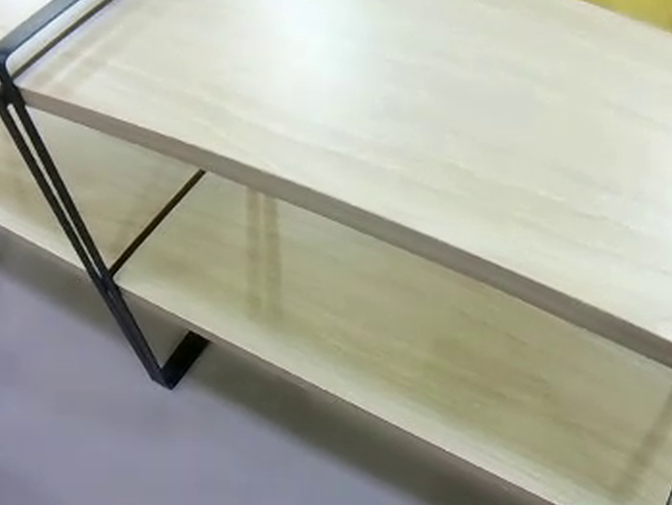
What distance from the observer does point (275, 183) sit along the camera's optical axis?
27.8 centimetres

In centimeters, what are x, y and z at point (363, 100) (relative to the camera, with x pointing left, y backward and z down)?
(-1.2, -30.0, -6.6)

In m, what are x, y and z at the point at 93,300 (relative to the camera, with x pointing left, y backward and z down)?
(0.263, -0.726, 0.048)

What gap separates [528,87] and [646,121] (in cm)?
5.5

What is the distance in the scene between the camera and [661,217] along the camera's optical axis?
253 millimetres

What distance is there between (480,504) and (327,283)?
22.1 cm

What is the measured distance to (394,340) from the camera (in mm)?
439

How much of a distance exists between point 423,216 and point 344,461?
36.4 cm

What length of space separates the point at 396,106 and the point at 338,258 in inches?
8.06

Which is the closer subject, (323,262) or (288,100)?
(288,100)

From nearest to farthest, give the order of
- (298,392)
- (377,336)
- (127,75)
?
1. (127,75)
2. (377,336)
3. (298,392)

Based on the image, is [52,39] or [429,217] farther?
[52,39]

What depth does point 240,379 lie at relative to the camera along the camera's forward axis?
25.11 inches

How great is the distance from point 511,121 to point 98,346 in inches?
20.99

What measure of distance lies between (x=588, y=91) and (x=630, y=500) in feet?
0.73

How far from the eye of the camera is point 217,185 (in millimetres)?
550

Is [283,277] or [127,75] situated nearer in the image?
[127,75]

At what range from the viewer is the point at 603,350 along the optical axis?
1.383 ft

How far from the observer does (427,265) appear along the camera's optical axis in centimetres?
47.6

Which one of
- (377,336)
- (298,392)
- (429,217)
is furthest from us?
(298,392)

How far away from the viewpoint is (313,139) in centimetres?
28.5

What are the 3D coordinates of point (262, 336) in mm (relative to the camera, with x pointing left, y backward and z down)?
(48, -451, 54)

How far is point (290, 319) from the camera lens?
45.8 centimetres
